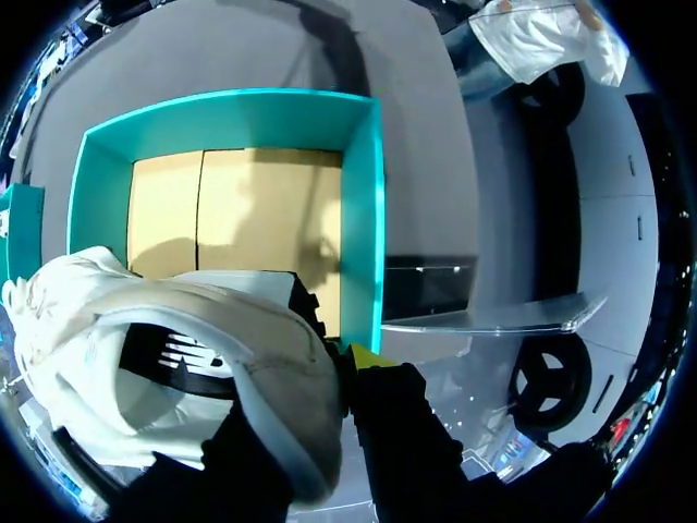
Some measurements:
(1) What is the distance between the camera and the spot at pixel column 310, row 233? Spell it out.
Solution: three hundred twenty-two millimetres
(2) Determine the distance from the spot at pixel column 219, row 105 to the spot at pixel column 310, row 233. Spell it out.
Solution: two hundred ten millimetres
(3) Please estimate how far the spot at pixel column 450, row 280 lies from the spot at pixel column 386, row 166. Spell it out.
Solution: two hundred thirty-one millimetres
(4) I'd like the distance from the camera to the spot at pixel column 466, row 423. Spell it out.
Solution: one thousand four hundred twenty-five millimetres
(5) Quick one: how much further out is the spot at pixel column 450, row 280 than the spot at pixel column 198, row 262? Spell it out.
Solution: one hundred millimetres
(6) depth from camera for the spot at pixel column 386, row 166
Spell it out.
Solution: three hundred forty-four millimetres
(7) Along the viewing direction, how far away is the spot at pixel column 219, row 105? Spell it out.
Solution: one hundred sixty-nine millimetres
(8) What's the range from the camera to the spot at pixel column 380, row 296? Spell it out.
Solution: two hundred seven millimetres
